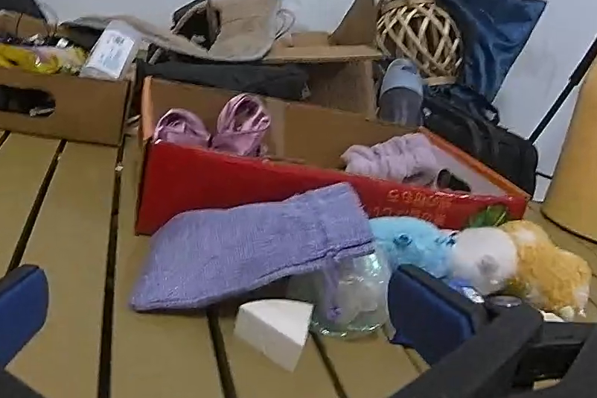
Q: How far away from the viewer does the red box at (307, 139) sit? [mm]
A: 616 millimetres
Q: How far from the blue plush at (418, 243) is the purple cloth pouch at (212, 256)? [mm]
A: 135 millimetres
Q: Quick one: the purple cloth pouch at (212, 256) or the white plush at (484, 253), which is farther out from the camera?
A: The white plush
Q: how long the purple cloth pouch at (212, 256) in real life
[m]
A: 0.133 metres
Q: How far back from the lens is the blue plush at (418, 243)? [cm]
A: 33.8 centimetres
